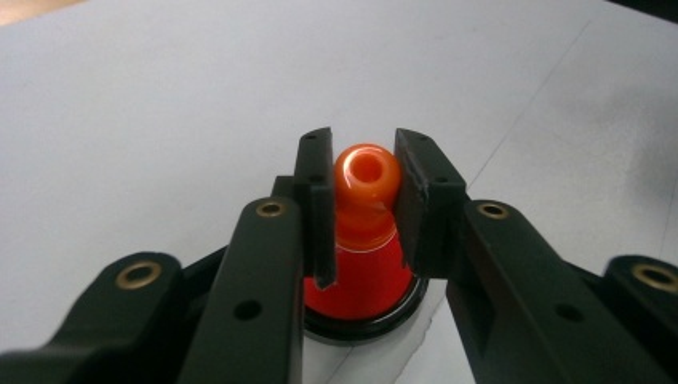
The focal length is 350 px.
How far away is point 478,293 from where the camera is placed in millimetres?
68

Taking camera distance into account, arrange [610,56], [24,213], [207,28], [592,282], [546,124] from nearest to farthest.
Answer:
[592,282] < [24,213] < [546,124] < [207,28] < [610,56]

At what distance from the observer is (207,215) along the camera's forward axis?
15.8cm

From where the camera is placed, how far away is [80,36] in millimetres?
227

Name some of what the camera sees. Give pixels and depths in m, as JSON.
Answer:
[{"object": "orange stamp", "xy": [366, 199], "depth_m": 0.095}]

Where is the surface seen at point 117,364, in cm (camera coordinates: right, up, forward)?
(-2.8, -2.2, 4.3)

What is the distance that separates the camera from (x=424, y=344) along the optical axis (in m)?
0.133

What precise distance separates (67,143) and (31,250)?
0.199 ft

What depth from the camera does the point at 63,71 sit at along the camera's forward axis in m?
0.205

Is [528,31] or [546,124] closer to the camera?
[546,124]

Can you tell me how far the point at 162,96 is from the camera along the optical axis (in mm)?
201

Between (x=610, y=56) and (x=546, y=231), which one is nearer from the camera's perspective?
(x=546, y=231)

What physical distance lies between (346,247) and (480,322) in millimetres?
45

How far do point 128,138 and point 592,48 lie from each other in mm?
350

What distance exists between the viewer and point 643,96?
253 millimetres

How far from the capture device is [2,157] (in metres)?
0.164

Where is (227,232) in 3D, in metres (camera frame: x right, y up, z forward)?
(-0.049, -0.018, 0.153)

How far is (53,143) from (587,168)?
290 millimetres
